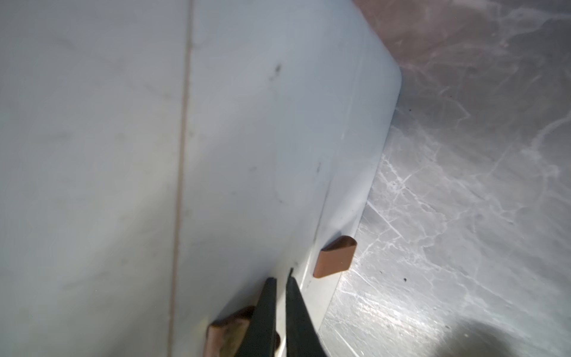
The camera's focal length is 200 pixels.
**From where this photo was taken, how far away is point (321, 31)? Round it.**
3 inches

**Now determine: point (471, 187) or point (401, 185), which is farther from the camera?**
point (401, 185)

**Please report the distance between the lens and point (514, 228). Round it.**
4 inches

